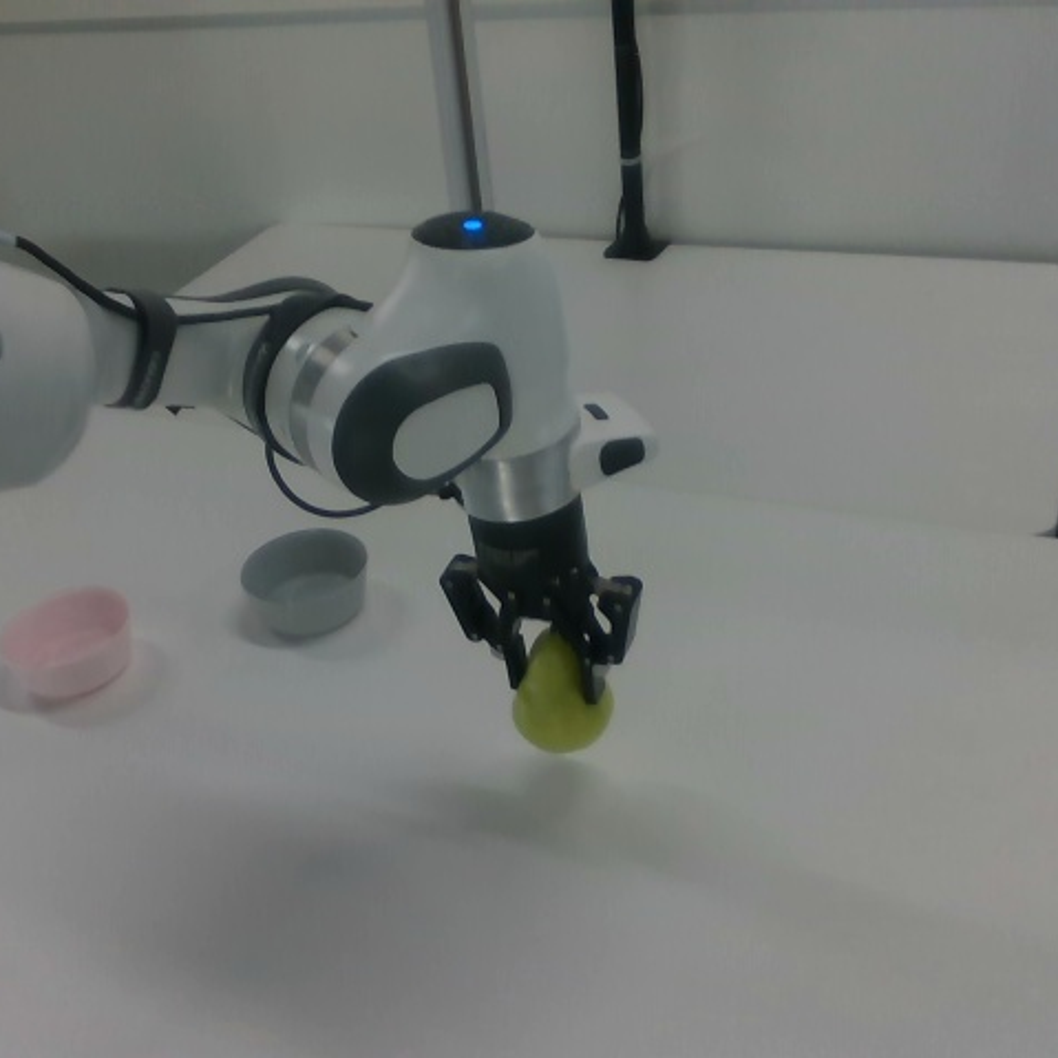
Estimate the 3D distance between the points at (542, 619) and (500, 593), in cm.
3.3
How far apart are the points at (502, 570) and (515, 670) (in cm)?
12.2
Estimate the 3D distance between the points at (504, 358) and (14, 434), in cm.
28.4
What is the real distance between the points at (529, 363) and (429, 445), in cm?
8.2
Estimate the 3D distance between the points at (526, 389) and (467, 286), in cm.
7.6
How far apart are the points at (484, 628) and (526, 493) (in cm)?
16.4
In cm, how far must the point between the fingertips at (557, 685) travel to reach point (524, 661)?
3.0
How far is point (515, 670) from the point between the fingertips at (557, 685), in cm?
3.3
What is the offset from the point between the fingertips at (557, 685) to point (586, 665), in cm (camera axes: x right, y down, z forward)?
1.6, -1.8, -4.1
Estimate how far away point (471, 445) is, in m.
0.738
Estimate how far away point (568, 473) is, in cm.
81.4
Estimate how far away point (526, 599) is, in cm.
89.8
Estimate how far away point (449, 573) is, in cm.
91.8
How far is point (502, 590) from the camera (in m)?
0.892
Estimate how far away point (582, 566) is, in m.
0.866
